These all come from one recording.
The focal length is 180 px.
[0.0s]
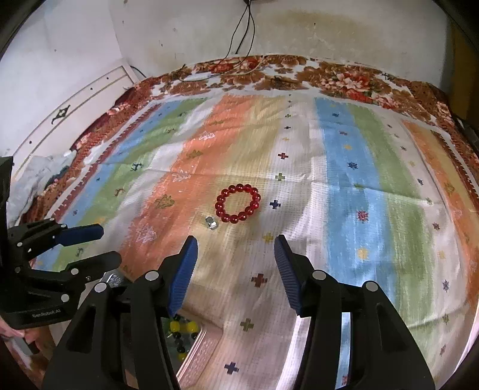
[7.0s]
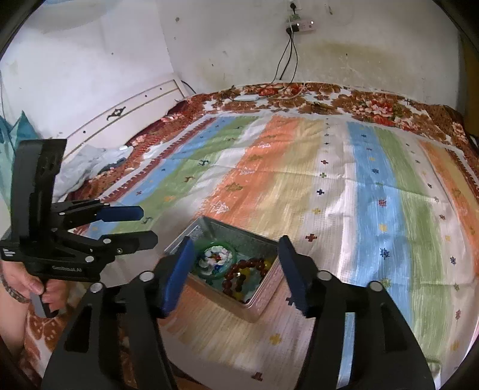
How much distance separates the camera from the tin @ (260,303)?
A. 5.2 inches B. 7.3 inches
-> B. 7.3 inches
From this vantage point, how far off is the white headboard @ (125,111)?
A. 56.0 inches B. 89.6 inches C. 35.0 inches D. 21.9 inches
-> C. 35.0 inches
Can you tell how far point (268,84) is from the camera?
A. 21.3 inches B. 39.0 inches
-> B. 39.0 inches
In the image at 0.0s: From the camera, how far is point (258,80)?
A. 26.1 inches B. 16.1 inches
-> A. 26.1 inches
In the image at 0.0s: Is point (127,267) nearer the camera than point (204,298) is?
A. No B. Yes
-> A. No
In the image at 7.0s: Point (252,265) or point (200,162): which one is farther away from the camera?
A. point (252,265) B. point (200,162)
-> B. point (200,162)
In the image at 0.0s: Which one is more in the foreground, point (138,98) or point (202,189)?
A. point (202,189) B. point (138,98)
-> A. point (202,189)
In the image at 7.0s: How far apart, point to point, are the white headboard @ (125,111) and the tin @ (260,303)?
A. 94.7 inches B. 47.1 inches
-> B. 47.1 inches
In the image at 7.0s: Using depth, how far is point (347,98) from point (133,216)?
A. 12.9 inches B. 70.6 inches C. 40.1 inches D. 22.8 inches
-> C. 40.1 inches
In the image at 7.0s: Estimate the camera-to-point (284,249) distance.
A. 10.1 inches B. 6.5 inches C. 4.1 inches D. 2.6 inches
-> C. 4.1 inches
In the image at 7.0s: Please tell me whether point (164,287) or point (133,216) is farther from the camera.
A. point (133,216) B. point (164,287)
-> A. point (133,216)
